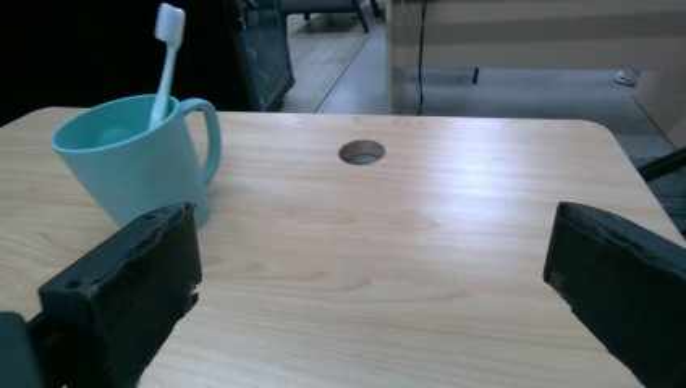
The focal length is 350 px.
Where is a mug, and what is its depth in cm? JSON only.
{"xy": [131, 162], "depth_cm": 23.5}
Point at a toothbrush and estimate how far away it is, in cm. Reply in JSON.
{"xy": [170, 23], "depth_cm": 25.9}
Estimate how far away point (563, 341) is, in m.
0.20
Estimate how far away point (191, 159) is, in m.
0.28
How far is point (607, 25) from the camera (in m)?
1.12
